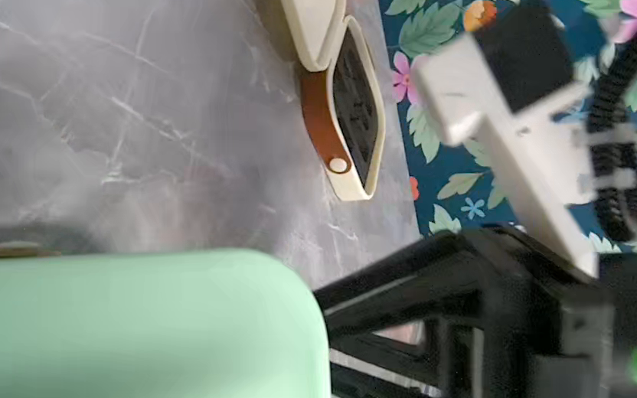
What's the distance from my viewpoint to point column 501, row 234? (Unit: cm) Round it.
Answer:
19 centimetres
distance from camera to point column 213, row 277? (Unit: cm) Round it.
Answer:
11 centimetres
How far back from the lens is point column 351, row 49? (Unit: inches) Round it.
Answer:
16 inches
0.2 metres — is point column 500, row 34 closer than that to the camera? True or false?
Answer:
True
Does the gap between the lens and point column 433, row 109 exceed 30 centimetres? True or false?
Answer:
False
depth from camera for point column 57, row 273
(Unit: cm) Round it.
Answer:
9 centimetres
